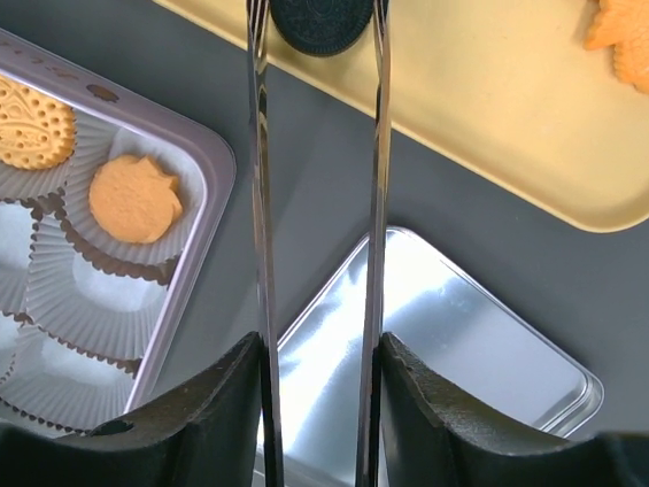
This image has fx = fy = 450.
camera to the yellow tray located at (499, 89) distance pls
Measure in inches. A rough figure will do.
approx. 8 in
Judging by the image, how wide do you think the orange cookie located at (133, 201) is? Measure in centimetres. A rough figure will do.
approx. 4 cm
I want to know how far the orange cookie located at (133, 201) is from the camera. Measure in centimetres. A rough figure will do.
approx. 21 cm
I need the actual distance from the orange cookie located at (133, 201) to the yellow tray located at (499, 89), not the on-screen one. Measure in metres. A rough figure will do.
approx. 0.18 m
